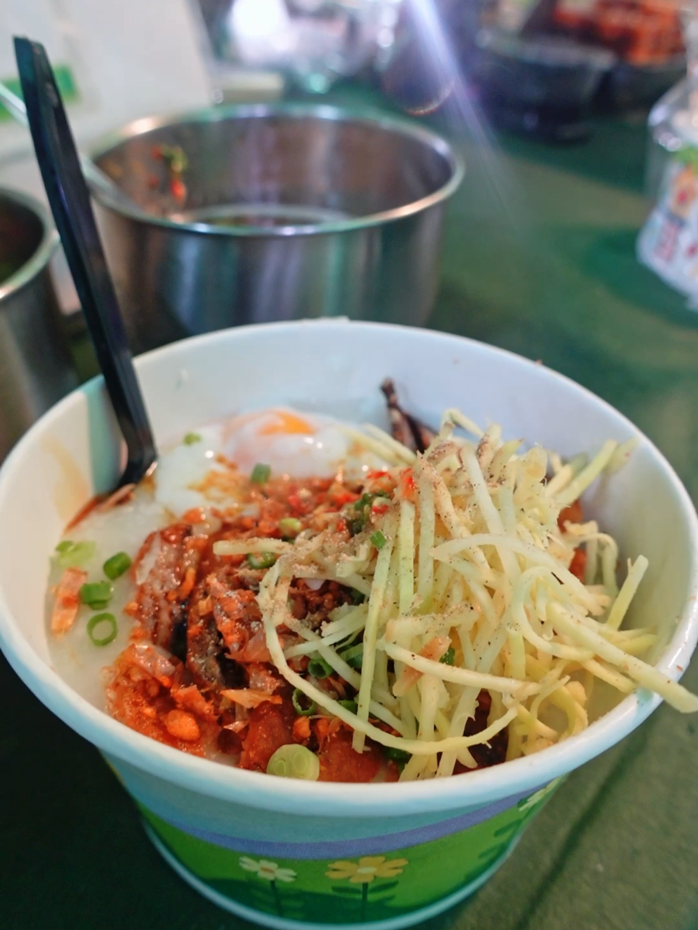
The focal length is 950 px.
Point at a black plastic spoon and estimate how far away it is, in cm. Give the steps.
Location: (85, 253)
Endpoints: (26, 41), (145, 472)
Apparent size = √((145 − 26)² + (472 − 41)²) = 447 px
True size ≈ 10.4 cm
Distance = focal length × true size / apparent size = 950 × 10.4 / 447 = 22.1 cm
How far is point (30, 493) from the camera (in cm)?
21.8
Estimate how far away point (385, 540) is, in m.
0.201
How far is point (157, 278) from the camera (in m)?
0.291
